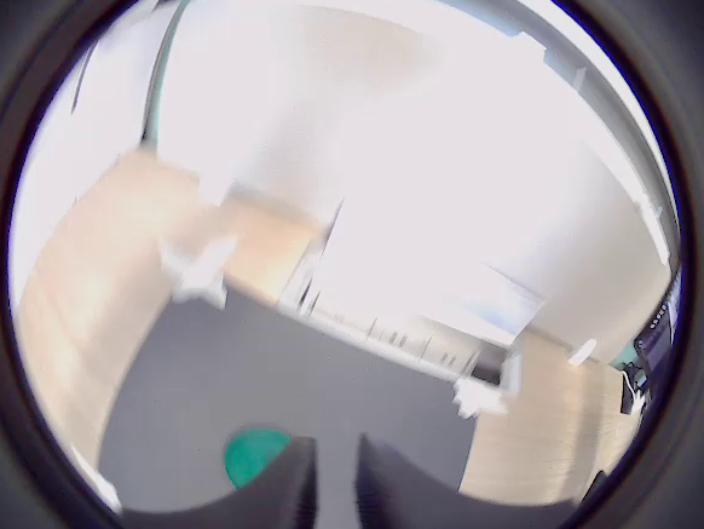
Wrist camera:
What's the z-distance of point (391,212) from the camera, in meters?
Roughly 0.408 m.
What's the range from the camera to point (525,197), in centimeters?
Close to 32.9 cm.
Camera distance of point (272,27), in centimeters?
Point (272,27) sits about 26.6 cm away.
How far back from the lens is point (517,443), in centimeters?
Looks like 33.4 cm.
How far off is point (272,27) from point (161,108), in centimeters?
About 24.2 cm, straight-line.
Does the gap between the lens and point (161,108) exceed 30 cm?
Yep
